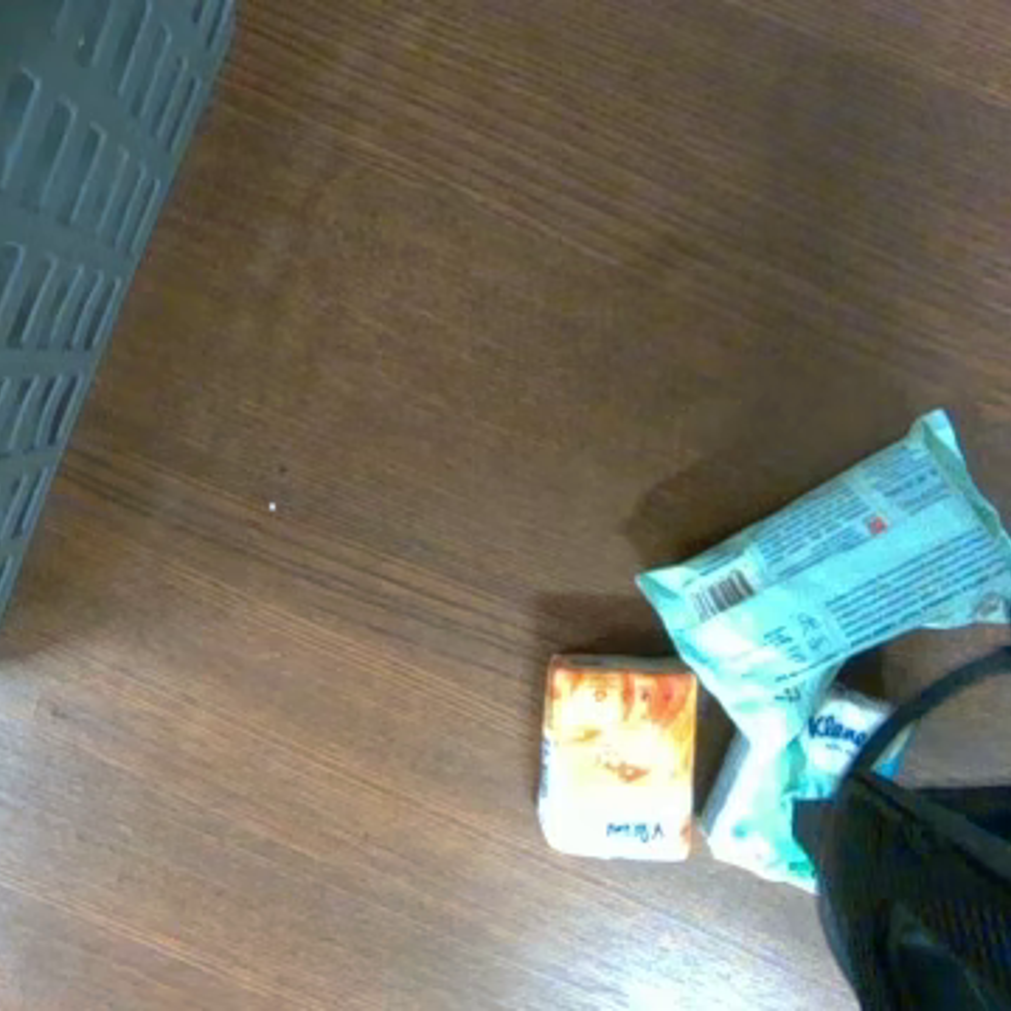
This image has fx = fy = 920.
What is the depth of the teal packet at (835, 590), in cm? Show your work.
Actual size ~ 11.4 cm
Endpoints: (697, 670), (986, 503)
Apparent size = sqrt((986 - 697)**2 + (670 - 503)**2) = 334 px
Depth = focal length * actual size / apparent size = 920 * 11.4 / 334 = 31.4 cm
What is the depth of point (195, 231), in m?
0.36
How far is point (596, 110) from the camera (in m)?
0.35
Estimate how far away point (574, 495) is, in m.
0.36
